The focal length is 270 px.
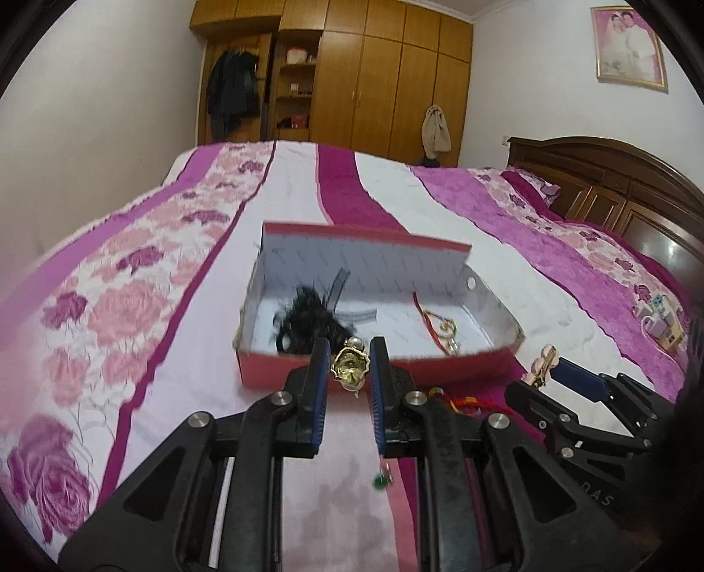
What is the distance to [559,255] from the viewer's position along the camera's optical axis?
0.641 metres

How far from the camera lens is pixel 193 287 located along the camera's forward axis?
296mm

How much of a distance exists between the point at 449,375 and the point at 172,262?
378 mm

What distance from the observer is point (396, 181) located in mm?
1085

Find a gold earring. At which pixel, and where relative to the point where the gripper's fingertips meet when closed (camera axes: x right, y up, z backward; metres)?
(350, 368), offset (0.002, -0.006, 0.011)

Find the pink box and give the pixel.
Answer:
(282, 368)

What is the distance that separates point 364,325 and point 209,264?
23.1 cm

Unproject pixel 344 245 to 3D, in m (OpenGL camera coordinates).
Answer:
(-0.004, 0.041, -0.317)

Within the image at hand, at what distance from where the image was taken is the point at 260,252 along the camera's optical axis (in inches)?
11.67

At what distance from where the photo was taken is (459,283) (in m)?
0.362

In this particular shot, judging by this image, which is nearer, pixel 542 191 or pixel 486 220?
pixel 486 220

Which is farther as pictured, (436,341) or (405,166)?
(405,166)

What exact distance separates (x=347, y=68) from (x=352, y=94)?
0.926 ft

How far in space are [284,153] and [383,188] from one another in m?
0.474

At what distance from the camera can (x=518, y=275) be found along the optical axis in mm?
453

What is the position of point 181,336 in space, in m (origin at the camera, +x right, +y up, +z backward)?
(-0.165, -0.056, -0.229)

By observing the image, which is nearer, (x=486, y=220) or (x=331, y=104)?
(x=486, y=220)

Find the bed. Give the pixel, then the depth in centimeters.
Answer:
[185,365], 20.2 centimeters

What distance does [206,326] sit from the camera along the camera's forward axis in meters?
0.248

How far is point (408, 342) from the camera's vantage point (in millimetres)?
276
